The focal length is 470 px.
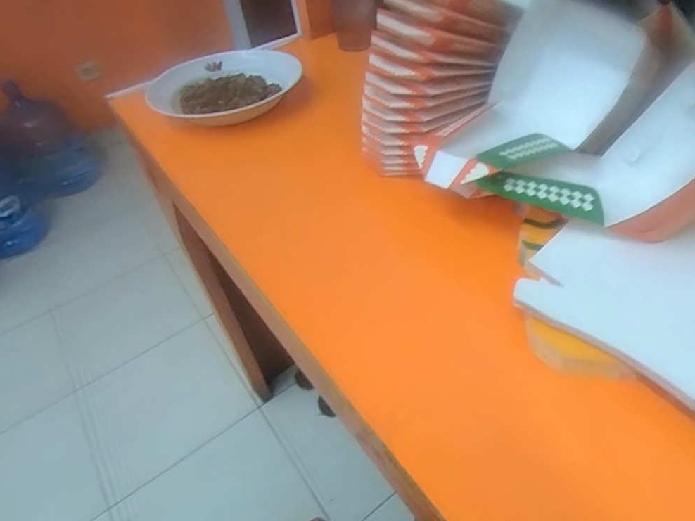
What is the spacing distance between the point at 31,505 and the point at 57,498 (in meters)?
0.06

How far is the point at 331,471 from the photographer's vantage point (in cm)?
114.2

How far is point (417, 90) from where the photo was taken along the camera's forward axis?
45.4cm

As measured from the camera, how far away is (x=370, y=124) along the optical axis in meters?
0.51

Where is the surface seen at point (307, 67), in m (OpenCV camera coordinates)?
(-0.070, -0.339, 0.819)

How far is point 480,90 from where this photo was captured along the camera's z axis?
0.48 metres

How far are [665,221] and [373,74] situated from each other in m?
0.30

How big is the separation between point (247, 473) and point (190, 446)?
0.16 metres

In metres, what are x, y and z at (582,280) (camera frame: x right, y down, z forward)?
(0.182, 0.015, 0.355)

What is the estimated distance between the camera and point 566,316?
33.4 centimetres

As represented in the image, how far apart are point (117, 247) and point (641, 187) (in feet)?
5.67

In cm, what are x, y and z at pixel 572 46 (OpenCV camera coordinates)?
(22.4, -21.3, 44.9)

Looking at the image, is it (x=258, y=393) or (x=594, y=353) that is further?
(x=258, y=393)

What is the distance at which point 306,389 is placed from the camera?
4.218 ft

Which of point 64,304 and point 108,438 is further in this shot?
point 64,304

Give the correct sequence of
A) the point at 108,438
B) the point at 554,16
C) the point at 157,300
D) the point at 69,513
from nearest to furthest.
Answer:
1. the point at 554,16
2. the point at 69,513
3. the point at 108,438
4. the point at 157,300

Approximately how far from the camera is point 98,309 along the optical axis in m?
1.59

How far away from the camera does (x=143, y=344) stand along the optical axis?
148.1 cm

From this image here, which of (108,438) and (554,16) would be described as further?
(108,438)

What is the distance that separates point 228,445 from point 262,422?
0.09 m

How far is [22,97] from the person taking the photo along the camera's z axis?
5.971 ft

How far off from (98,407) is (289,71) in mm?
1102

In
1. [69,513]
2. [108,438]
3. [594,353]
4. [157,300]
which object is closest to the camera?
[594,353]
